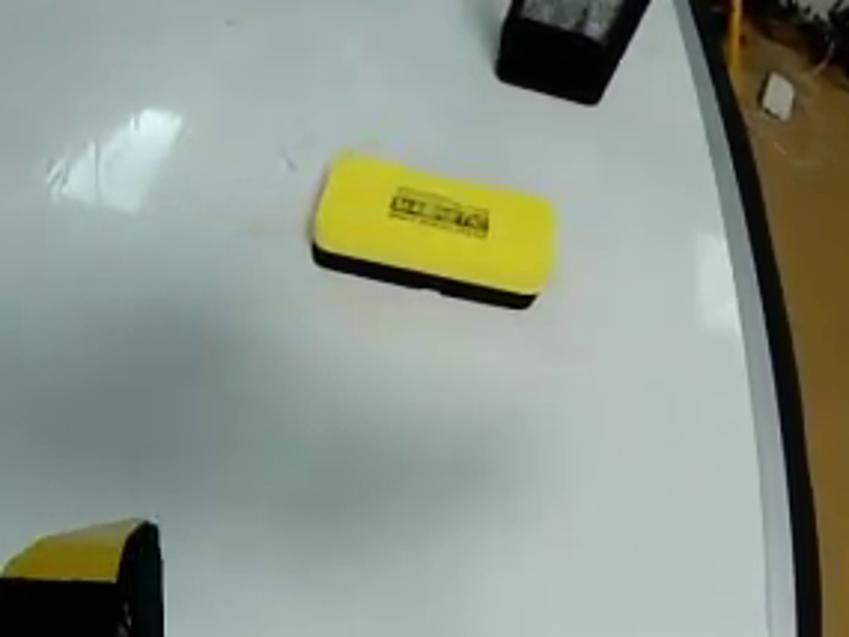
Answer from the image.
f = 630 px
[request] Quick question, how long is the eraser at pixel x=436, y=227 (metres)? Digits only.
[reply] 0.111
